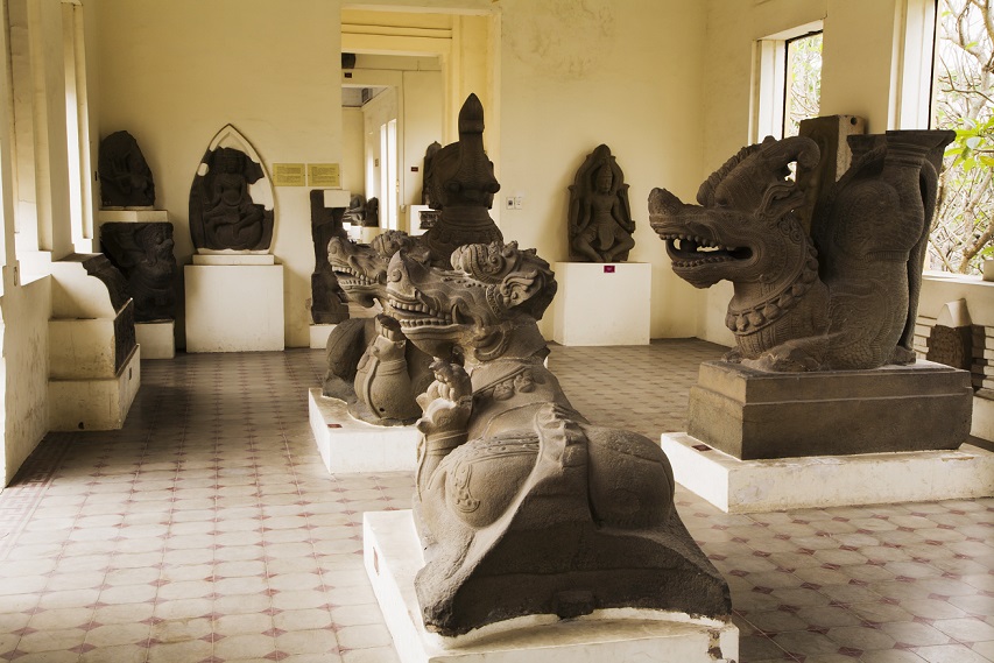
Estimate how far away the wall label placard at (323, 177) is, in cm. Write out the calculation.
Opposite edges: (307, 175), (340, 175)
Real span: about 36.5 cm
Span in the image = 340 - 307 = 33 px
Focal length: about 990 px
Depth = focal length * real span / span in the image = 990 * 36.5 / 33 = 1095.0 cm
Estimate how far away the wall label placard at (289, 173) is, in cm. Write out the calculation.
Opposite edges: (272, 174), (306, 174)
Real span: about 37.4 cm
Span in the image = 306 - 272 = 34 px
Depth = focal length * real span / span in the image = 990 * 37.4 / 34 = 1089.0 cm
